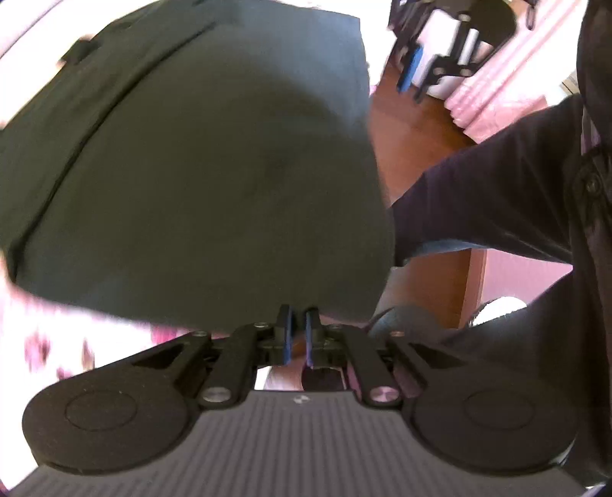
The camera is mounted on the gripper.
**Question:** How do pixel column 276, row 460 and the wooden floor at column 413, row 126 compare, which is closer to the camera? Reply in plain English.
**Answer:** pixel column 276, row 460

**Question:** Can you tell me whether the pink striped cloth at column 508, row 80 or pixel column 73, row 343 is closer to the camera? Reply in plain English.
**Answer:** Pixel column 73, row 343 is closer.

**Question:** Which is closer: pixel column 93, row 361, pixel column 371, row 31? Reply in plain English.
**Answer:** Pixel column 93, row 361 is closest.

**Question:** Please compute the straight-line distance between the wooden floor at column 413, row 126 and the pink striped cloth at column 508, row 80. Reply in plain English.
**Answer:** Roughly 46 cm.

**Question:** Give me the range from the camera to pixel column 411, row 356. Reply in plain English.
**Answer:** I'd estimate 8 cm.

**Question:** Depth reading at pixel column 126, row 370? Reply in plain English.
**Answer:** Estimated at 6 cm.

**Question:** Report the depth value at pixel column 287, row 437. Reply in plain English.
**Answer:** I'd say 5 cm.

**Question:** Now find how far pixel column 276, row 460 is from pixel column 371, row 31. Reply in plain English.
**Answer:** About 50 cm apart.

